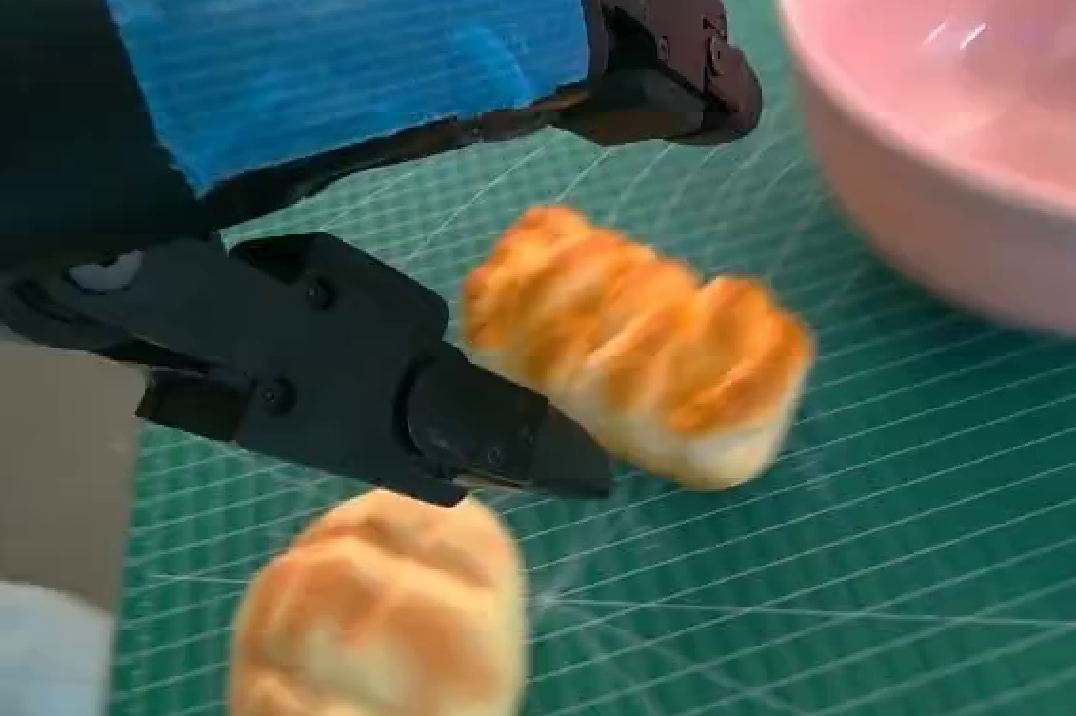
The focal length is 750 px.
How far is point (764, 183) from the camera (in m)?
0.311
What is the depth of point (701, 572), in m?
0.214
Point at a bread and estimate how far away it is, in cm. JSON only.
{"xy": [378, 636], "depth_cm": 16.4}
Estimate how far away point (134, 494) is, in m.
0.243
